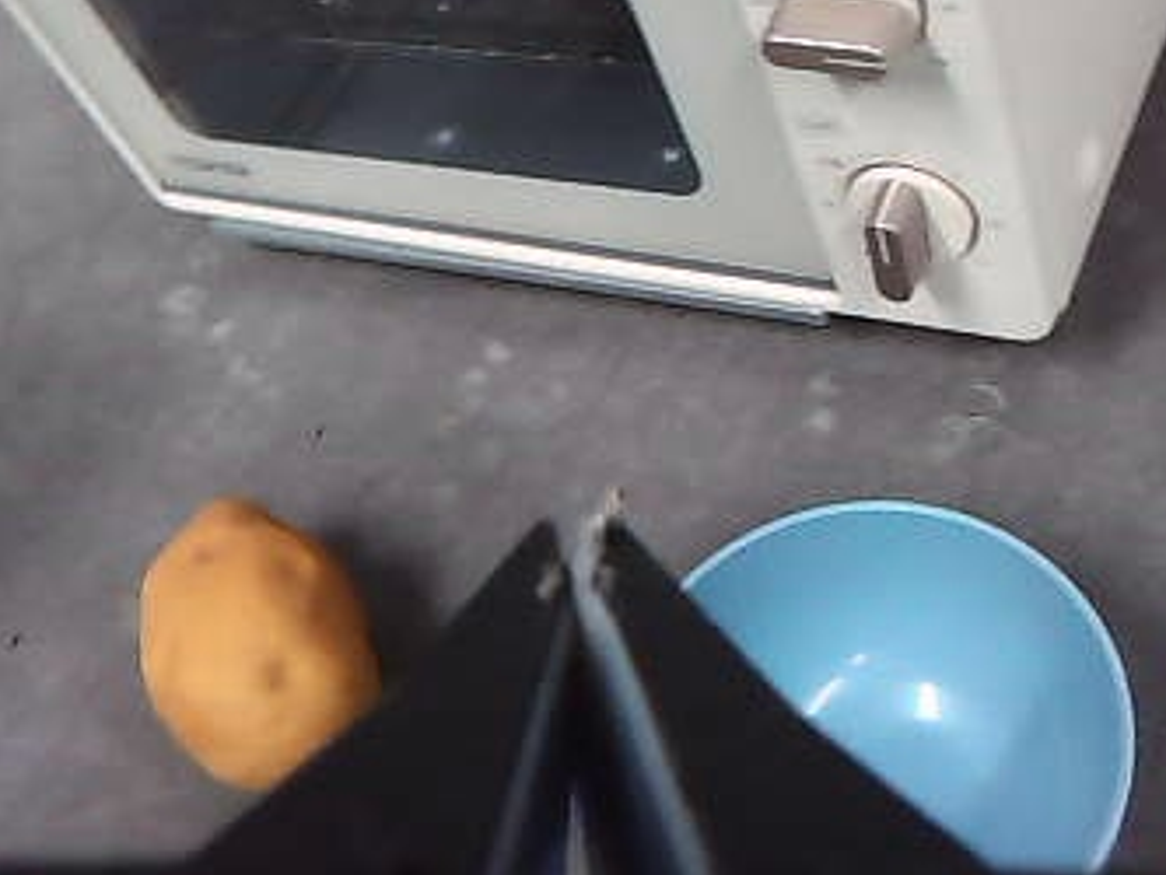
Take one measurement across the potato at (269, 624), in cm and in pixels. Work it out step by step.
Real size: about 6.4 cm
Edges: (168, 725), (337, 557)
Apparent size = sqrt((337 - 168)^2 + (725 - 557)^2) = 238 px
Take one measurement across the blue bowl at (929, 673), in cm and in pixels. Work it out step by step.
Real size: about 10.8 cm
Edges: (778, 518), (1129, 802)
Apparent size = sqrt((1129 - 778)^2 + (802 - 518)^2) = 452 px
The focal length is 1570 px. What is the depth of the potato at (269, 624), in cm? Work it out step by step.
Depth = focal length * real size / apparent size = 1570 * 6.4 / 238 = 42.2 cm
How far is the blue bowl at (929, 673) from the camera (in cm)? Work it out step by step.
Depth = focal length * real size / apparent size = 1570 * 10.8 / 452 = 37.5 cm
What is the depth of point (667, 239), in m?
0.497
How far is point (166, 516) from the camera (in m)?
0.555
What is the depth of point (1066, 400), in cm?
46.5
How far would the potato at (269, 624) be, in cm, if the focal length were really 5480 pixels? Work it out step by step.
Depth = focal length * real size / apparent size = 5480 * 6.4 / 238 = 147.4 cm
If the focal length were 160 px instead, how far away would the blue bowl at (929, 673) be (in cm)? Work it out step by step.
Depth = focal length * real size / apparent size = 160 * 10.8 / 452 = 3.8 cm
